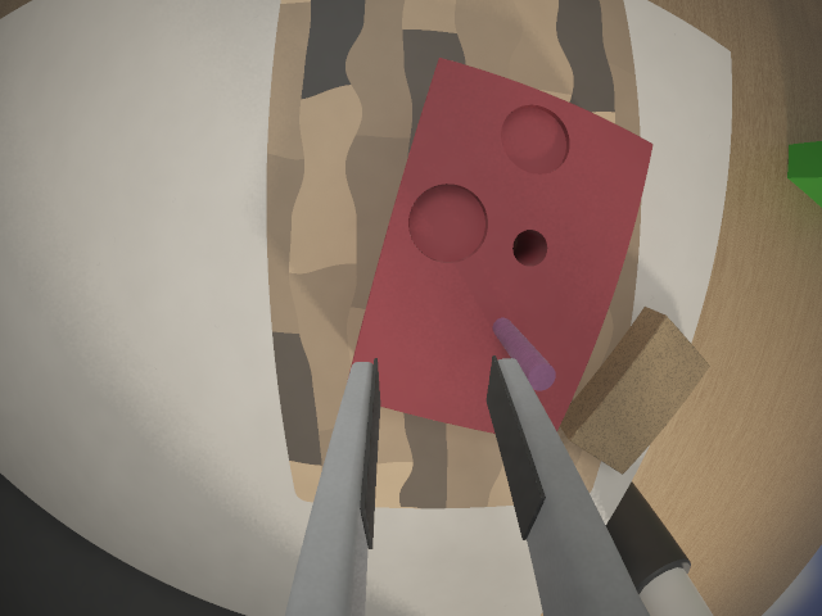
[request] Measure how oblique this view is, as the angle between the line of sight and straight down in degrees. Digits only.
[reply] 13
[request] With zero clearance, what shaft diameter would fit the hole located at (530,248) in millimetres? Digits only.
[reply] 18
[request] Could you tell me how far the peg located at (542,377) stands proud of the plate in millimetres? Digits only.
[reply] 63
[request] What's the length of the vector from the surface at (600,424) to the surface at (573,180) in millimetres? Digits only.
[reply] 163
